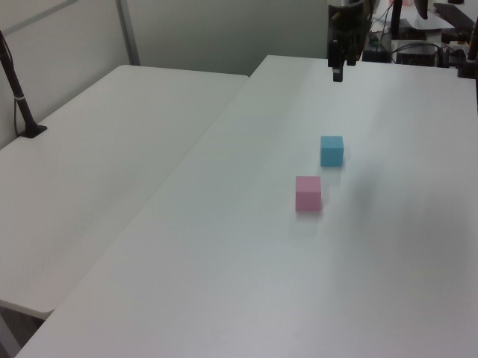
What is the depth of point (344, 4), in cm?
96.0
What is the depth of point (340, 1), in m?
0.960
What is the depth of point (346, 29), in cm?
99.8
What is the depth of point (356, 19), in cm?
98.8
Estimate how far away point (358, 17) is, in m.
0.990
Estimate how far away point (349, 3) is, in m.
0.958
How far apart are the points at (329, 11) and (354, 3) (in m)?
0.062
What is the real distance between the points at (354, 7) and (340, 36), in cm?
6.7
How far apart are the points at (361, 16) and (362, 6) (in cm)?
2.1
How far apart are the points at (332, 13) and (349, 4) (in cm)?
4.5
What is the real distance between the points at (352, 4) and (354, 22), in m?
0.043
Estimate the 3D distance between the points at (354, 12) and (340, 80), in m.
0.152
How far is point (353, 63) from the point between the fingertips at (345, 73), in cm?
4.5
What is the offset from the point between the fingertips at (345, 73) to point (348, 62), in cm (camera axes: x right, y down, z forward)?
1.4, -3.4, 2.7
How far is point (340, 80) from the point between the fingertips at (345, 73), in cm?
5.0
